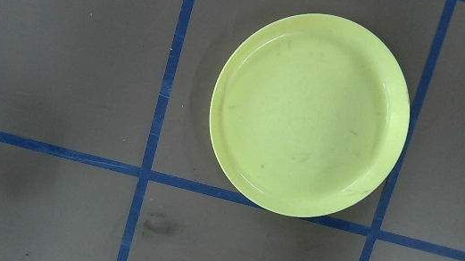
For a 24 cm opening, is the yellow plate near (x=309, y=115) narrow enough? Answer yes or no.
Yes.
